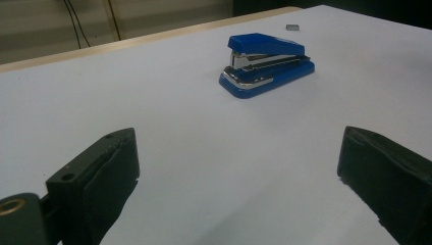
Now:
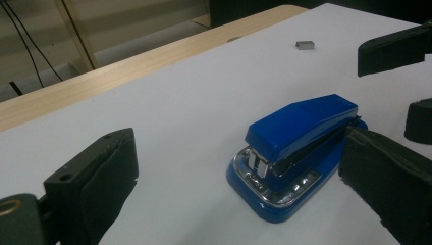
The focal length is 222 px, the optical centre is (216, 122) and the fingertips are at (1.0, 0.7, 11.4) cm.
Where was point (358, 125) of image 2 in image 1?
[307, 64]
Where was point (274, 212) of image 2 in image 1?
[241, 91]
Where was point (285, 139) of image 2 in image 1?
[248, 41]
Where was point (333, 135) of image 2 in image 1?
[287, 61]
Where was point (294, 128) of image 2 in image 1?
[254, 39]
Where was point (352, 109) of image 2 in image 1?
[298, 46]
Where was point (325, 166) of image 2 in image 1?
[278, 77]
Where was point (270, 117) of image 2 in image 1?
[243, 35]
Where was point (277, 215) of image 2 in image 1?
[243, 93]
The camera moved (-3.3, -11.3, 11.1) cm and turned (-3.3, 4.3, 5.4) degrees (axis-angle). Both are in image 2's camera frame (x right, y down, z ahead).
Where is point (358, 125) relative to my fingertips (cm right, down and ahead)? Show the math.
Match in image 1: (307, 64)
Lens distortion: small
Corrected for the turn = (307, 64) rotated by (3.3, -4.3, -5.4) degrees = (283, 44)
Shift in y = 44 - 125 = -81 px
Pixels from centre = 44 - 122 = -78 px
Depth = (focal length · move down - pixels from centre · move ahead) / shift = (222 · (-11.3) - (-78) · 11.1) / (-81) = (-2508.6 - (-865.8)) / (-81) = -1642.8 / (-81) = 20.3 cm
Right of the camera = (x - centre x) · depth / focal length = (358 - 216) · 20.3 / 222 = 13.0 cm
Down from the camera = (y - centre y) · depth / focal length = (125 - 122) · 20.3 / 222 = 0.3 cm
Offset = (right, down, depth) - fingertips = (13.0, 0.3, 20.3) - (1.0, 0.7, 11.4) = (12.0, -0.4, 8.9) cm
Between the fingers? no
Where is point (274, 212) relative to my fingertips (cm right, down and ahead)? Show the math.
Match in image 1: (241, 91)
Lens distortion: small
Corrected for the turn = (241, 91) rotated by (3.3, -4.3, -5.4) degrees = (221, 77)
Shift in y = 77 - 212 = -135 px
Pixels from centre = 77 - 122 = -45 px
Depth = (focal length · move down - pixels from centre · move ahead) / shift = (222 · (-11.3) - (-45) · 11.1) / (-135) = (-2508.6 - (-499.5)) / (-135) = -2009.1 / (-135) = 14.9 cm
Right of the camera = (x - centre x) · depth / focal length = (274 - 216) · 14.9 / 222 = 3.9 cm
Down from the camera = (y - centre y) · depth / focal length = (212 - 122) · 14.9 / 222 = 6.0 cm
Offset = (right, down, depth) - fingertips = (3.9, 6.0, 14.9) - (1.0, 0.7, 11.4) = (2.9, 5.3, 3.5) cm
Between the fingers? no
